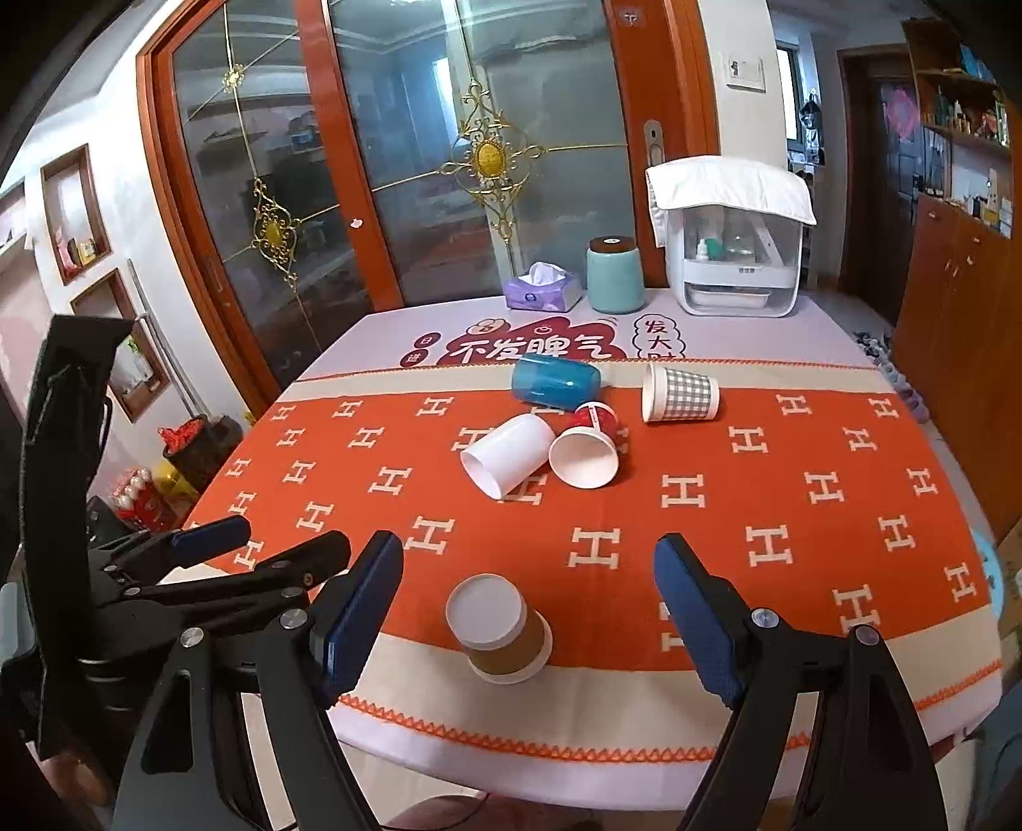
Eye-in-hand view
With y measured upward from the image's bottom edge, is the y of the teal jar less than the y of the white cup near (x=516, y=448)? no
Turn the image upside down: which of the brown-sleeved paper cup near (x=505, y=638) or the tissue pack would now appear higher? the brown-sleeved paper cup
